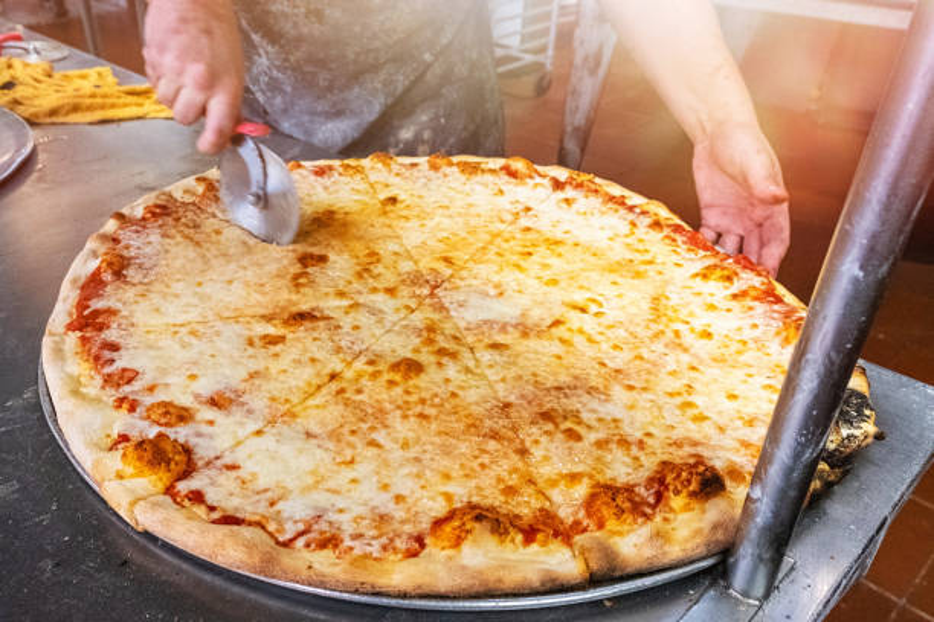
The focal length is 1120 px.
Q: longest dimension the pizza at (428,380)
A: 0.339 m B: 0.194 m C: 0.111 m D: 0.592 m
A: D
Q: Which is farther away in this picture, the pizza cutter at (258,188) or the round metal pizza pan at (428,604)?
A: the round metal pizza pan B: the pizza cutter
A: B
Q: How far back from the lens is the pizza at (428,380)?
A: 3.543 m B: 1.686 m C: 0.803 m D: 0.382 m
A: C
Q: Compute the norm of the vector from the pizza cutter at (258,188) to the pizza at (428,380).
A: 0.261 m B: 0.120 m
A: A
